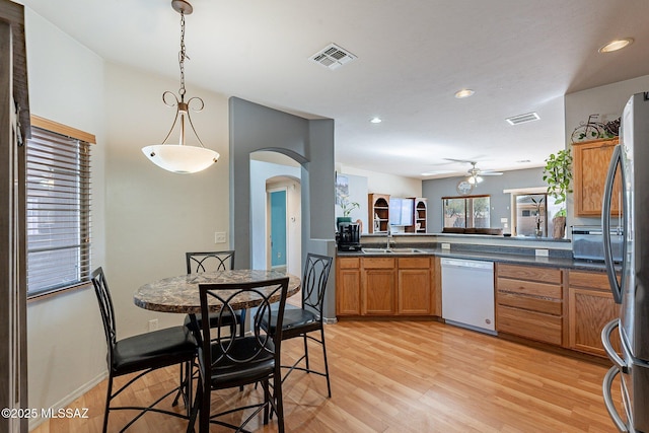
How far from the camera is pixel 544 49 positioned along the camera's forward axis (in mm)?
2268

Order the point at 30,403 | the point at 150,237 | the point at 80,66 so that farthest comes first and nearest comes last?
the point at 150,237
the point at 80,66
the point at 30,403

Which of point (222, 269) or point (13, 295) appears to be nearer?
point (13, 295)

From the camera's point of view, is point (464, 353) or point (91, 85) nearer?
point (91, 85)

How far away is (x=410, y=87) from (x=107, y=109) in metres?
2.75

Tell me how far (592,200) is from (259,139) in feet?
11.2

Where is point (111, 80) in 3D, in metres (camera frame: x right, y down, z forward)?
(-1.79, -1.14, 2.49)

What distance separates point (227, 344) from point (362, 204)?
638 centimetres

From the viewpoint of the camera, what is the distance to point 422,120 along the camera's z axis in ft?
13.1

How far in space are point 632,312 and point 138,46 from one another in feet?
10.7

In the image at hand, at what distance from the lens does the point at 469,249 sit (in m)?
3.95

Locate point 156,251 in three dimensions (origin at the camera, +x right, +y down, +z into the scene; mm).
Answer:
(-1536, 325, 2717)

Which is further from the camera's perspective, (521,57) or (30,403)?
(521,57)

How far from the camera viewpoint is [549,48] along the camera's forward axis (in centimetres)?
225

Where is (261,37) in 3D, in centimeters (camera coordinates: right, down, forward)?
(-46, -129, 214)

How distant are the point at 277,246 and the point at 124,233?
4817mm

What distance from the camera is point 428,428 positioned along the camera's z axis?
6.02 feet

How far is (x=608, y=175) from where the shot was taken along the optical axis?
136cm

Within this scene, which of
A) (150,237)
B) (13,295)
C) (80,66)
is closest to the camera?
(13,295)

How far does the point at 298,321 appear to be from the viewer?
2186 mm

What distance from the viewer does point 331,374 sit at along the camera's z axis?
8.09ft

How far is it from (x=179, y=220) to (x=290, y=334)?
158 cm

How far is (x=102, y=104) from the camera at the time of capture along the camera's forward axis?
245 cm
